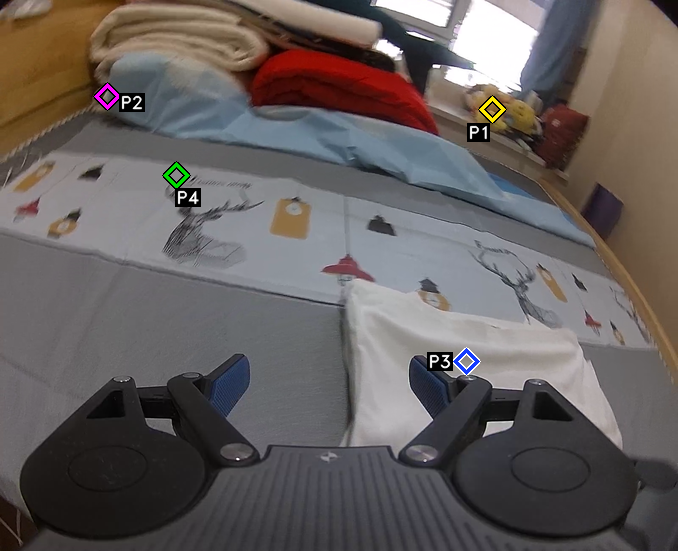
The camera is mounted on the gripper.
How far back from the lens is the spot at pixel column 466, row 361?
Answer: 15.2 inches
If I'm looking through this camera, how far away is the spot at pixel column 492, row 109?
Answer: 49.7 inches
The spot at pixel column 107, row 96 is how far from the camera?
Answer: 24.1 inches
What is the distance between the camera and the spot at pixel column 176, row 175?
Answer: 22.2 inches
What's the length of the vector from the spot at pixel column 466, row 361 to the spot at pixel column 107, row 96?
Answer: 42.8 inches
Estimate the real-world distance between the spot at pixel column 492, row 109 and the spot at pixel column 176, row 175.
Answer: 59.0 inches
